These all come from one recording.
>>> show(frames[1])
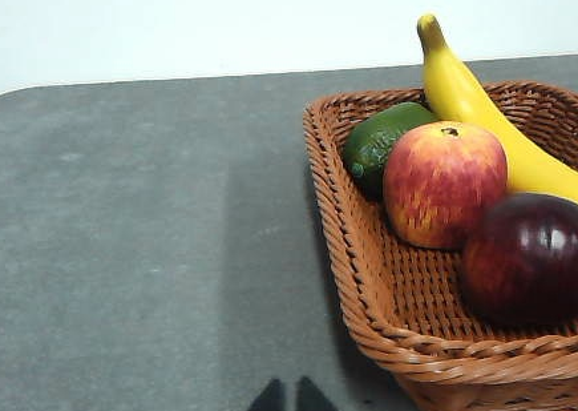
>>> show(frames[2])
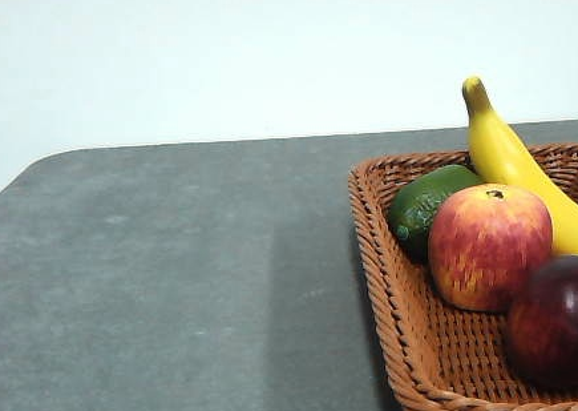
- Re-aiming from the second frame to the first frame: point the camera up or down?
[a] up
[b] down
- b
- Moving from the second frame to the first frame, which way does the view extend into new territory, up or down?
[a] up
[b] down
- b
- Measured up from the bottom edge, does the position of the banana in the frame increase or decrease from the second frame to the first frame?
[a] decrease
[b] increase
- b
